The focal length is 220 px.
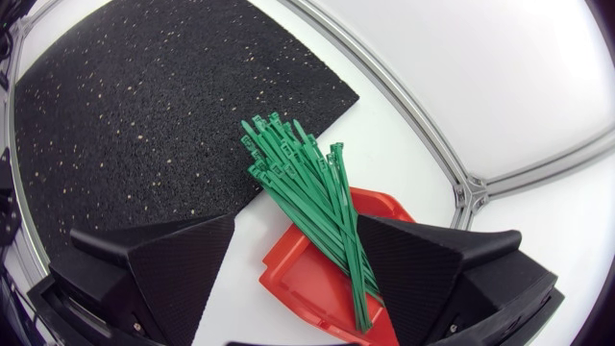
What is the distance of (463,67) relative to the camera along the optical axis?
29.6cm

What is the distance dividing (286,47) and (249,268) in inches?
14.42

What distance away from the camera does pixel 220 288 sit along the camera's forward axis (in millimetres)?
231

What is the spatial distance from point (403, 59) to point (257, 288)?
48.7 cm

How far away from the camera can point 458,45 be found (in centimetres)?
27.6

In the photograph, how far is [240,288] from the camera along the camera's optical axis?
23.9 cm

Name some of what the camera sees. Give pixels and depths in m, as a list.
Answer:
- red box [306, 283]: 0.267 m

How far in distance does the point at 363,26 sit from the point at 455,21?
0.20 meters

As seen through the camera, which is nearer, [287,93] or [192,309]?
[192,309]

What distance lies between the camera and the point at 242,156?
0.918 ft

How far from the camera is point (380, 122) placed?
1.315ft

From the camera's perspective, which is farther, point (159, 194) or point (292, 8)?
point (292, 8)

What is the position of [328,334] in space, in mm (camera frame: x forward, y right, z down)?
(251, 45, 260)

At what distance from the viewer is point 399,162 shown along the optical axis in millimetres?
388

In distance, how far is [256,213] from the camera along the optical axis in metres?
0.28

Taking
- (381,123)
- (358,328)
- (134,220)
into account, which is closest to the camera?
(134,220)

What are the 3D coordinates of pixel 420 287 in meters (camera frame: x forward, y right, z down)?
(0.059, 0.043, 0.044)

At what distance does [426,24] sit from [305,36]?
250 mm
